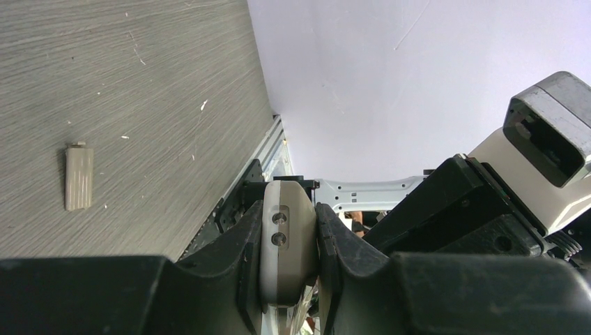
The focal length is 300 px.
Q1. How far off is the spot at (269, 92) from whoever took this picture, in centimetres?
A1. It's about 77.7 centimetres away.

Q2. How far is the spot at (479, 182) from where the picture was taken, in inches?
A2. Close to 6.4 inches.

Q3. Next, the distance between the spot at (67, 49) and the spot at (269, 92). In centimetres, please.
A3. That's roughly 53.5 centimetres.

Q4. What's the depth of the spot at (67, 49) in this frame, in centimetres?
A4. About 26.9 centimetres.

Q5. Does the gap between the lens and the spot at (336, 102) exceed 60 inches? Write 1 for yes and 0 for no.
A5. 0

